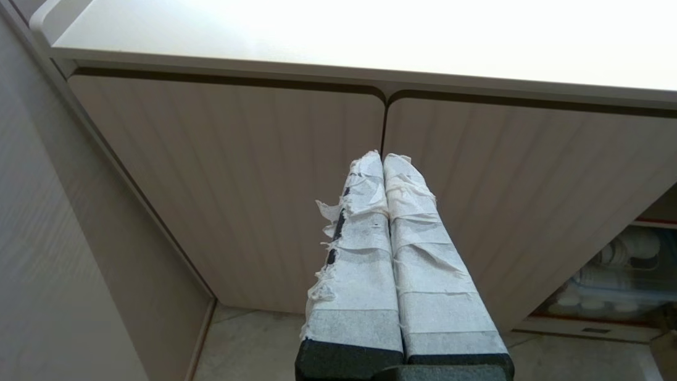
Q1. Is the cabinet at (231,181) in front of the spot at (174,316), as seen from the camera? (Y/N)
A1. Y

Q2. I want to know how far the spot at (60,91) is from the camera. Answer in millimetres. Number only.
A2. 569

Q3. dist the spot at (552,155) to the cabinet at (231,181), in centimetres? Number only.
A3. 48

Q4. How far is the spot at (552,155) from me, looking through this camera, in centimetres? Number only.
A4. 53

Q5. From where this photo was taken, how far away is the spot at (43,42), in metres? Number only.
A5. 0.48

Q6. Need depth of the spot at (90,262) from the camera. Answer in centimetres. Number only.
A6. 68

